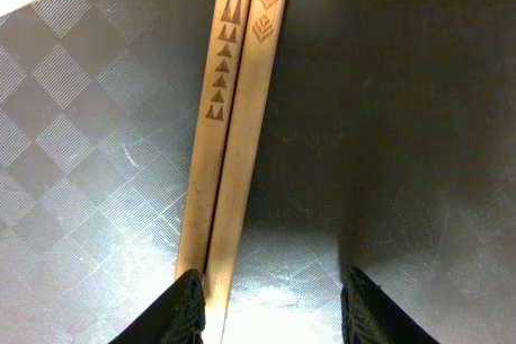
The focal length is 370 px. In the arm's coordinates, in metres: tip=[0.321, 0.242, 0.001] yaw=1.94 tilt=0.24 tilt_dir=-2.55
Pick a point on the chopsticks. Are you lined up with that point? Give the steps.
Chopsticks: pixel (236, 123)
Where the gripper would land: (267, 281)
Offset right in the image ≈ -0.008 m
Offset up in the image ≈ 0.045 m
Image right, in the arm's axes = (cos(yaw), sin(yaw)) = (cos(1.94), sin(1.94)) = (-0.361, 0.933)
Image up, in the arm's axes = (-sin(yaw), cos(yaw)) = (-0.933, -0.361)
Move = offset right × image right + offset up × image up = -0.008 × (-0.361, 0.933) + 0.045 × (-0.933, -0.361) = (-0.039, -0.024) m
New position = tip + move = (0.321, 0.242) + (-0.039, -0.024) = (0.282, 0.218) m
Distance to move = √((-0.039)² + (-0.024)²) = 0.046 m
Lined up (within 0.02 m)? 0.046 ≥ 0.02, so no
